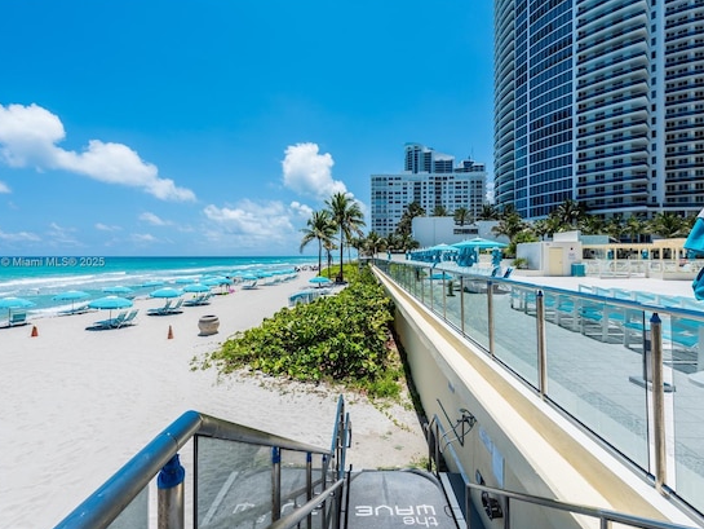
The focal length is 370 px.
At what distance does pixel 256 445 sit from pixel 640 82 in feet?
323

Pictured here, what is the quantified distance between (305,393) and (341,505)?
205 inches

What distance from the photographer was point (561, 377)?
322cm

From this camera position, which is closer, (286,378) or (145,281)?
(286,378)

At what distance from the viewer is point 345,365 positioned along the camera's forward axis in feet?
38.8

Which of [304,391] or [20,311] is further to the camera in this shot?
[20,311]

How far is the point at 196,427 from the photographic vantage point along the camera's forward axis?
125 centimetres

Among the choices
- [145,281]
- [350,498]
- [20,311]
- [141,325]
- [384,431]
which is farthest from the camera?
[145,281]

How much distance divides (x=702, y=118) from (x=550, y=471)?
105389mm

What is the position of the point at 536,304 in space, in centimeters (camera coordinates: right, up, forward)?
(176, -38, 355)

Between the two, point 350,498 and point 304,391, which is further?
point 304,391

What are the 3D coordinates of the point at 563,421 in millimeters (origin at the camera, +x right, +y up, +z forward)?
(1749, -1290, 3084)

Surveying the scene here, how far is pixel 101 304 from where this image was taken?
2271 centimetres

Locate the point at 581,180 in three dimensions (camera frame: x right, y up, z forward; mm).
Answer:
(48935, 17880, 79292)

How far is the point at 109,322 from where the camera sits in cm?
2204

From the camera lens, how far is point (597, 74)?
7721 cm

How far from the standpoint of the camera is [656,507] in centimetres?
214

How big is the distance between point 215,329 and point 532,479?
59.2 feet

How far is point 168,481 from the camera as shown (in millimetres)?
1105

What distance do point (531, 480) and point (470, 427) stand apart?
3404 millimetres

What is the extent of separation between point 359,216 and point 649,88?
71548 mm

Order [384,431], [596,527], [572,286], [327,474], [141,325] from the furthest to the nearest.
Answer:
[141,325], [572,286], [384,431], [327,474], [596,527]

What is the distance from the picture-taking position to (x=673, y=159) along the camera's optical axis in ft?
254
